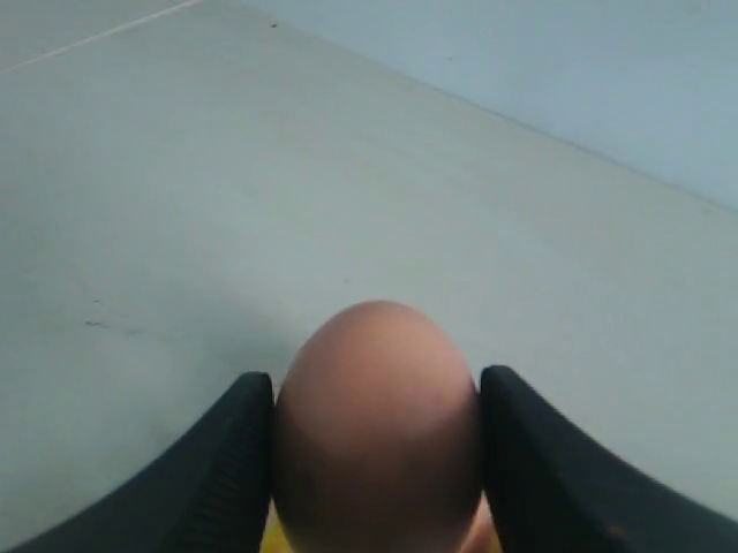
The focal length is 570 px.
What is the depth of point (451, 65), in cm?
50.0
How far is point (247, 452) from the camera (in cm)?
9.6
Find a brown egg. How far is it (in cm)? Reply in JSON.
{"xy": [377, 437], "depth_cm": 9.5}
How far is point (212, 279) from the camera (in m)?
0.36
